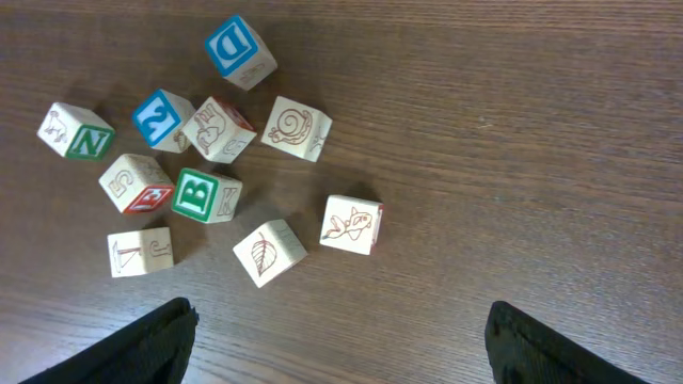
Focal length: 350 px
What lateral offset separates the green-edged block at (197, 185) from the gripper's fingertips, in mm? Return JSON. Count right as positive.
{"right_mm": -92}
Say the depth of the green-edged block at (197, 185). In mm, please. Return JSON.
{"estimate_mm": 225}
